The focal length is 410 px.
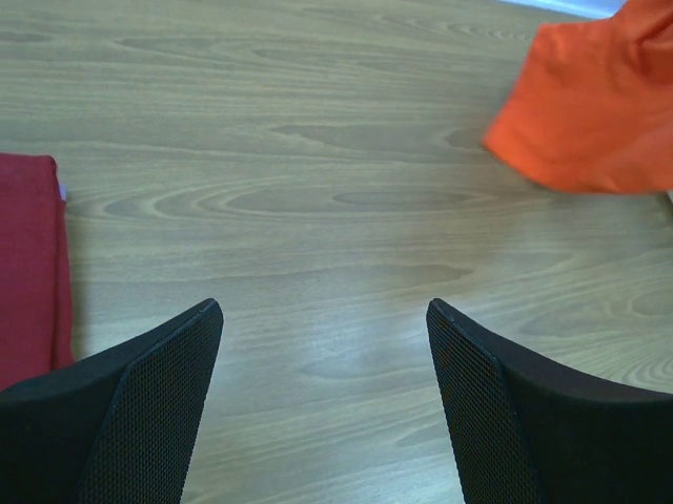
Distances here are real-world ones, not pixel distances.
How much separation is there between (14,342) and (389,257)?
275 millimetres

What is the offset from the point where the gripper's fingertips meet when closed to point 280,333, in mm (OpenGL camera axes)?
(-40, -41, -172)

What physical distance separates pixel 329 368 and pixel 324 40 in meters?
0.345

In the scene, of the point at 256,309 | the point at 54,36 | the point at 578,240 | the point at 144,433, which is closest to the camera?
the point at 144,433

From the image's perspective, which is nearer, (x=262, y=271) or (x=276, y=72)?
(x=262, y=271)

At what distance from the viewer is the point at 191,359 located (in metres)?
0.121

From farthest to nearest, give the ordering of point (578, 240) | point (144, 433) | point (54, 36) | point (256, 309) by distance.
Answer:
point (578, 240) > point (54, 36) > point (256, 309) > point (144, 433)

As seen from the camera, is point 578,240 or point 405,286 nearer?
point 405,286

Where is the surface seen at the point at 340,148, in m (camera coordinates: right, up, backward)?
(0.001, 0.106, -0.400)

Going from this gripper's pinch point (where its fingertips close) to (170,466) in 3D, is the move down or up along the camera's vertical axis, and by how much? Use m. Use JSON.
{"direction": "down", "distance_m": 0.036}

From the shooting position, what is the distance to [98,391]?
0.246 feet

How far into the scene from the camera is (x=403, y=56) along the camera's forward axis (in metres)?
0.474

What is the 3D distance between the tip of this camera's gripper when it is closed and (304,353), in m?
0.182

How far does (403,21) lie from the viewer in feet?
1.627

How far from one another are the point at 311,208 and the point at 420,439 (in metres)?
0.213

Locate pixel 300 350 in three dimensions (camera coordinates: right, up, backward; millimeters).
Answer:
(-30, -73, -321)

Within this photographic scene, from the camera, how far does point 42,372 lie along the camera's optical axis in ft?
0.764

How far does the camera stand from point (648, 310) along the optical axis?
451mm

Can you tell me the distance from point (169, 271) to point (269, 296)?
78 millimetres

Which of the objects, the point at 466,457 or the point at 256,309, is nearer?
the point at 466,457

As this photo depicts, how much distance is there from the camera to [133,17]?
0.382m

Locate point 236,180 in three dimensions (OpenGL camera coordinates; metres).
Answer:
(-0.089, 0.067, -0.356)

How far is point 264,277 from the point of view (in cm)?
33.3

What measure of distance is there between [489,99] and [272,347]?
1.282ft

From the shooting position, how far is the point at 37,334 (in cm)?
23.9

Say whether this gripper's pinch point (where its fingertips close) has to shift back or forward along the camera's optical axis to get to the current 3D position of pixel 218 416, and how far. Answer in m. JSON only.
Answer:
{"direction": "forward", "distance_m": 0.139}
